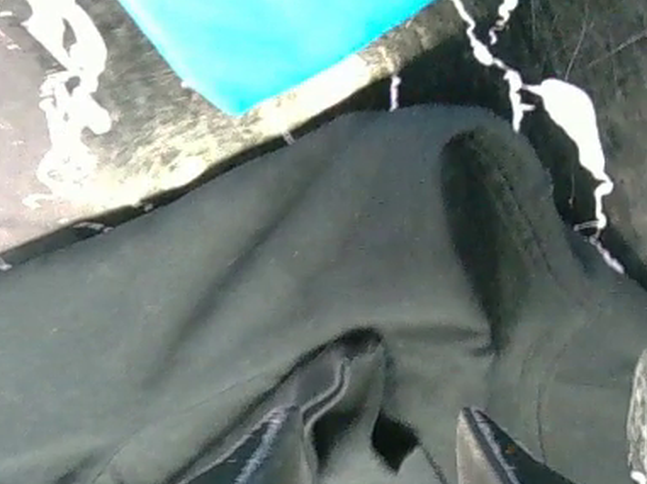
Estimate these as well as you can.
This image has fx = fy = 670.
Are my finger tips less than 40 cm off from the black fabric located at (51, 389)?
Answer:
yep
